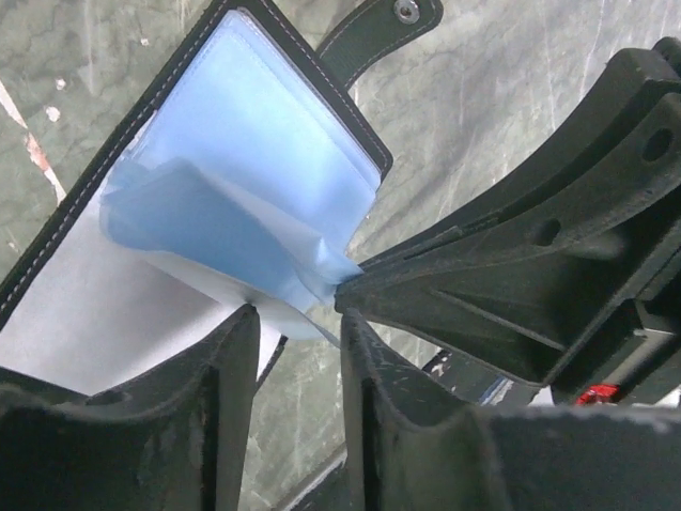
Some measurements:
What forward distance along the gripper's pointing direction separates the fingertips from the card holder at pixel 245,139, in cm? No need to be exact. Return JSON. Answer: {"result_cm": 6}
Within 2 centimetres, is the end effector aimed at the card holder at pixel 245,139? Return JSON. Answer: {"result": false}
